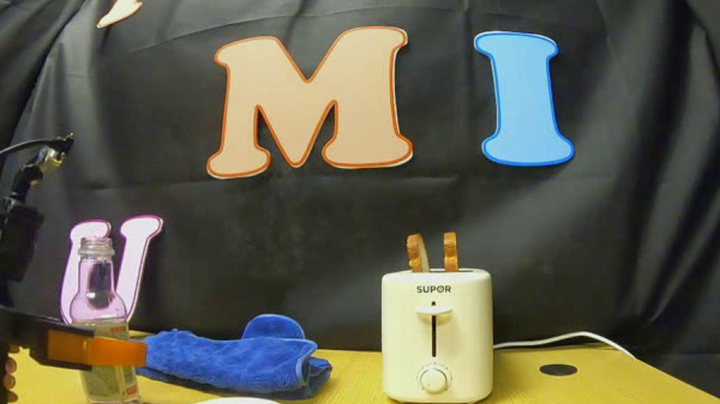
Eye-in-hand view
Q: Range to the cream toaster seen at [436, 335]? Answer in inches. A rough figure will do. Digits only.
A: 15
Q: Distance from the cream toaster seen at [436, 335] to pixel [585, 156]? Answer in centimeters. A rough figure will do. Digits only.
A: 46
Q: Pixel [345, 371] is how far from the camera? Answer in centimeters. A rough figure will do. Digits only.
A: 54
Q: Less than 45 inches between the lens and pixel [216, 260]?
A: Yes
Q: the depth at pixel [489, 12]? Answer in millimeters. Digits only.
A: 682
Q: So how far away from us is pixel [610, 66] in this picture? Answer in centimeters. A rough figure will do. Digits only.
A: 61
